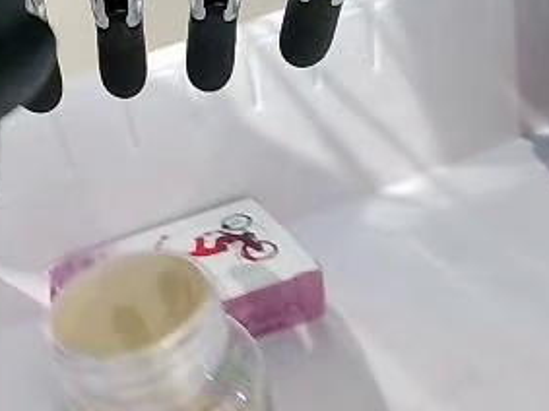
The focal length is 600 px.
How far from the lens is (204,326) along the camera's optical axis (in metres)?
0.125

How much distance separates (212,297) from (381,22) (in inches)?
7.71

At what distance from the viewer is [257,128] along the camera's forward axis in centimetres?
27.9

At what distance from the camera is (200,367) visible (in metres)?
0.125

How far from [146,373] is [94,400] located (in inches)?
0.52

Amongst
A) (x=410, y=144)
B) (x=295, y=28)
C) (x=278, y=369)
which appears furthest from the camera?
(x=410, y=144)

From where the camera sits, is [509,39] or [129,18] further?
[509,39]

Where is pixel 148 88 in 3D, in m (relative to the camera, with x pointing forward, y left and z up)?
(0.257, 0.056, 0.051)

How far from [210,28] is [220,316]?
0.218ft

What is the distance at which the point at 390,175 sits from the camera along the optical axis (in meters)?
0.302

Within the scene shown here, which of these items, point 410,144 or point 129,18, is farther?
point 410,144

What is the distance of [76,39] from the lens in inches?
19.26

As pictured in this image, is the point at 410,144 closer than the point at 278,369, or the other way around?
the point at 278,369

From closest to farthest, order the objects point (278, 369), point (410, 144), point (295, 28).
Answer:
point (295, 28) → point (278, 369) → point (410, 144)

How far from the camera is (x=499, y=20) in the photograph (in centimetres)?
30.1

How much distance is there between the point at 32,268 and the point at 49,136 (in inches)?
2.38

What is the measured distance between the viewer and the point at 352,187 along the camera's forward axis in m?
0.297

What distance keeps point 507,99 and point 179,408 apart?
249 mm

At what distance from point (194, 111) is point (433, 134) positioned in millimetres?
118

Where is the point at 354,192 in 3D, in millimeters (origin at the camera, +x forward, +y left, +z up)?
(298, -37, 6)

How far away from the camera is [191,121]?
267 millimetres

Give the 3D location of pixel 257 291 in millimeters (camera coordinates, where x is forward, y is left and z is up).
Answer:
(224, 7, -33)

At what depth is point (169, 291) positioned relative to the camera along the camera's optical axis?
13.0 cm
